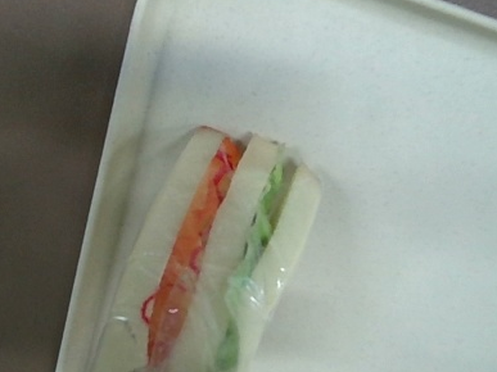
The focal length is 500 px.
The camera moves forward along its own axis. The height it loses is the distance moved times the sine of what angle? 76 deg.
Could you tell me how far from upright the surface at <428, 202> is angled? 89 deg.
